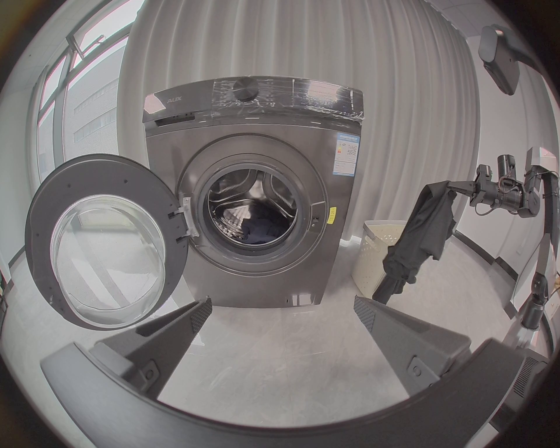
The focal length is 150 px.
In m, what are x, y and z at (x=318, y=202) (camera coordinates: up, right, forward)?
(0.061, 0.112, 0.427)

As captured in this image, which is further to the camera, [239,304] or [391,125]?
[391,125]

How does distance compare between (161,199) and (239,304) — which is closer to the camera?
(161,199)

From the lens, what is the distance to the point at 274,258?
0.510 m

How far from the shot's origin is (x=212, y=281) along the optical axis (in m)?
0.545

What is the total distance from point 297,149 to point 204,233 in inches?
14.60

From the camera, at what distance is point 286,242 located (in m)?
0.486

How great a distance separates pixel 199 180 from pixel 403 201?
147.0cm

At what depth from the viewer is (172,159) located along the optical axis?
0.337m

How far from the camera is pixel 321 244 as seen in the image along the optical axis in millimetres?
489

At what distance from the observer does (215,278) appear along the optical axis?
53.7cm

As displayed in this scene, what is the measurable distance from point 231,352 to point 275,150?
0.712m

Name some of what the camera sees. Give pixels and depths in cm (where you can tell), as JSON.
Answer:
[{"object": "machine", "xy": [257, 116], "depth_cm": 30.6}, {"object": "open door", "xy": [106, 239]}]

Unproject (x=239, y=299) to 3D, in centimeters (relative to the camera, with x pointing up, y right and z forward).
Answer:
(-32.9, -17.7, 60.2)

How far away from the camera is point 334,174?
15.09 inches

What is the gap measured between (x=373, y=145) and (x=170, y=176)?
3.702 feet

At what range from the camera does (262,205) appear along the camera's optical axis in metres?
0.733

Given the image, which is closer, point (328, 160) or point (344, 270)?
point (328, 160)
